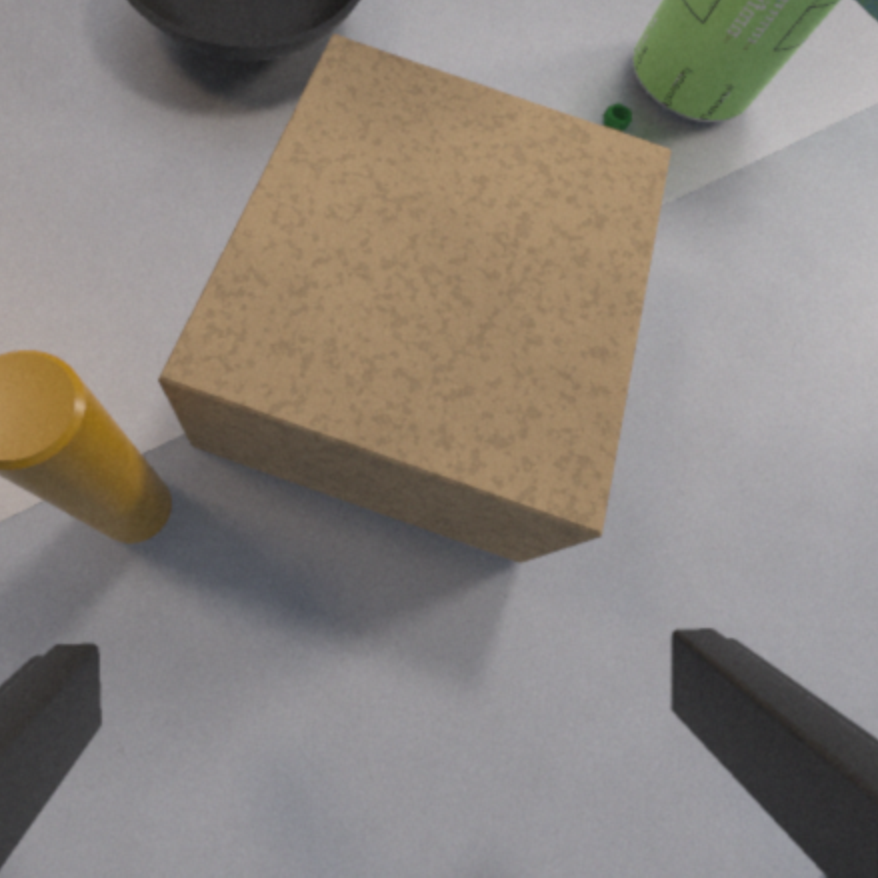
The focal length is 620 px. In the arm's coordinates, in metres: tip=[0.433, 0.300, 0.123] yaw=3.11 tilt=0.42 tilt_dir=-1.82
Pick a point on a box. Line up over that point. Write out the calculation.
Box: pixel (431, 307)
Going straight down, the gripper lands at: (353, 663)
Error right in the picture ≈ 0.014 m
Error up in the picture ≈ 0.080 m
Picture right, in the arm's axes = (cos(yaw), sin(yaw)) = (cos(3.11), sin(3.11)) = (-1.000, 0.032)
Picture up, in the arm's axes = (-sin(yaw), cos(yaw)) = (-0.032, -1.000)
Move = error right × picture right + error up × picture up = 0.014 × (-1.000, 0.032) + 0.080 × (-0.032, -1.000) = (-0.017, -0.080) m
Goal = tip + move = (0.433, 0.300) + (-0.017, -0.080) = (0.416, 0.220) m
Length of the move = √((-0.017)² + (-0.080)²) = 0.082 m
Lined up before the move (within 0.02 m)? 0.082 ≥ 0.02, so no
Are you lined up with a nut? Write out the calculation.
Nut: pixel (621, 117)
Going straight down, the gripper lands at: (353, 663)
Error right in the picture ≈ 0.111 m
Error up in the picture ≈ 0.200 m
Picture right, in the arm's axes = (cos(yaw), sin(yaw)) = (cos(3.11), sin(3.11)) = (-1.000, 0.032)
Picture up, in the arm's axes = (-sin(yaw), cos(yaw)) = (-0.032, -1.000)
Move = error right × picture right + error up × picture up = 0.111 × (-1.000, 0.032) + 0.200 × (-0.032, -1.000) = (-0.117, -0.196) m
Goal = tip + move = (0.433, 0.300) + (-0.117, -0.196) = (0.316, 0.104) m
Length of the move = √((-0.117)² + (-0.196)²) = 0.228 m
Lined up (within 0.02 m)? 0.228 ≥ 0.02, so no
